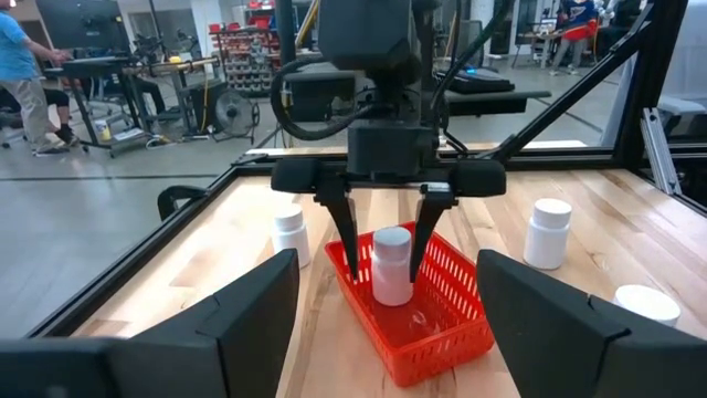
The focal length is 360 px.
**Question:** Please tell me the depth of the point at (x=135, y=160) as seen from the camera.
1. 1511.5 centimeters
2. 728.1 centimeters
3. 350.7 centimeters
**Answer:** 3

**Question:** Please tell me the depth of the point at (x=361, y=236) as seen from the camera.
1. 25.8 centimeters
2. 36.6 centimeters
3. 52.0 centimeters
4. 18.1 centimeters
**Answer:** 2

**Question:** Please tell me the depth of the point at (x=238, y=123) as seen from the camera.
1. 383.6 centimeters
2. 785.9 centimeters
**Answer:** 1

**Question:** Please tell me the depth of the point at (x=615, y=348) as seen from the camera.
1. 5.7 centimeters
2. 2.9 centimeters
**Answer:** 1

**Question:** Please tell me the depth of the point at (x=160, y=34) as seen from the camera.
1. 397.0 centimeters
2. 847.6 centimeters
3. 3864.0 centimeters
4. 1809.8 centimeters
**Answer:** 1

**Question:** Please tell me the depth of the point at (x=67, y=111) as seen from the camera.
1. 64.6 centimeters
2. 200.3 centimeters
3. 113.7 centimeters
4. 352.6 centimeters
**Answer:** 4

